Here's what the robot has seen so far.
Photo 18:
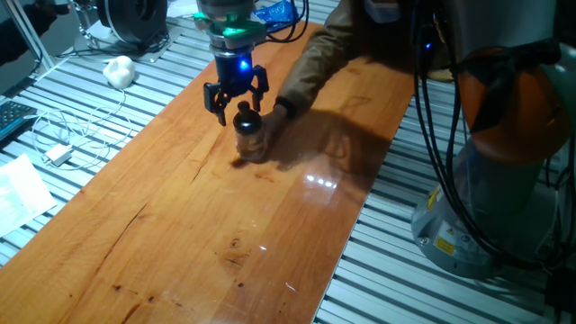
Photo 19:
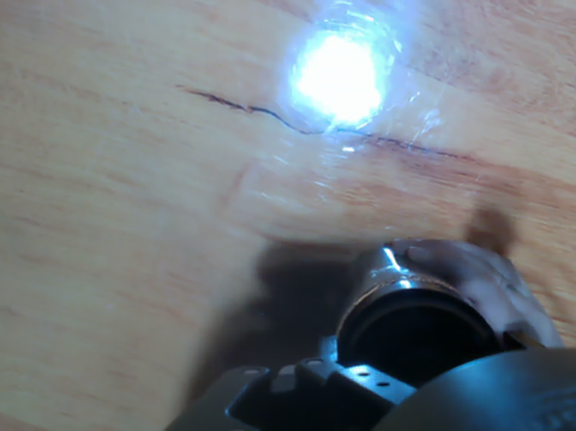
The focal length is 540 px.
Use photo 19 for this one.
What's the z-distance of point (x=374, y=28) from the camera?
11.7 inches
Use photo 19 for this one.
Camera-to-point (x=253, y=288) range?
12.4 inches
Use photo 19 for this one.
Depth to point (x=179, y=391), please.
12.8 inches
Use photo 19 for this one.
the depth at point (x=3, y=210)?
12.6 inches
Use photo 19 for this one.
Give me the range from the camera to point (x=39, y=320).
12.8 inches
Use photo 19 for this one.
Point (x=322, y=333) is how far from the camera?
12.4 inches
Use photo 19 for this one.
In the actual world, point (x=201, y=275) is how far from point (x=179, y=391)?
2.8 inches
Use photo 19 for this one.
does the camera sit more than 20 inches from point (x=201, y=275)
no
